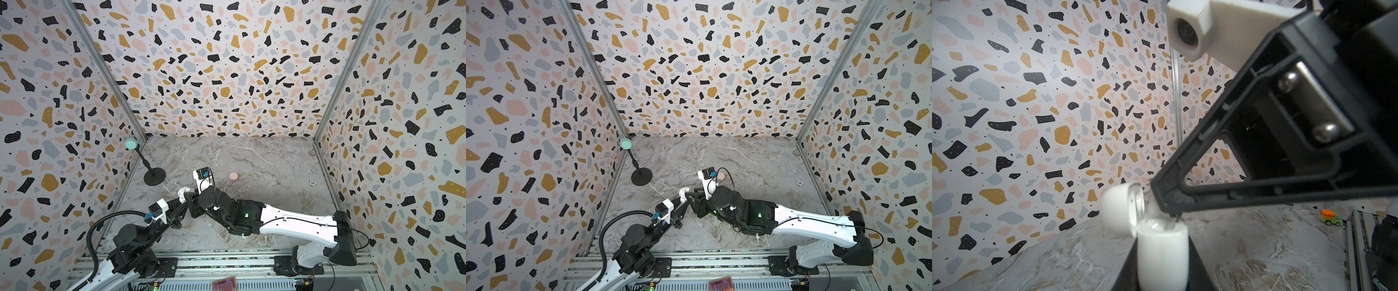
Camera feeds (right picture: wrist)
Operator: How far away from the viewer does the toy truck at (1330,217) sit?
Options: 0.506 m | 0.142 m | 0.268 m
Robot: 0.506 m
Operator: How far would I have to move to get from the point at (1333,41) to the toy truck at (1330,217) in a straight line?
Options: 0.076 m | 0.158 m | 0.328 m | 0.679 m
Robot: 0.679 m
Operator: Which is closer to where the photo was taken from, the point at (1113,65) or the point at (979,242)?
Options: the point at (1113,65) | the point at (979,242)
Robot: the point at (979,242)
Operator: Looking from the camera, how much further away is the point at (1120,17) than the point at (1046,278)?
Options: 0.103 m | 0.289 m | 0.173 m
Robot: 0.289 m
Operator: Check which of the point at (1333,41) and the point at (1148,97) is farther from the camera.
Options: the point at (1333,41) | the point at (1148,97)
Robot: the point at (1148,97)
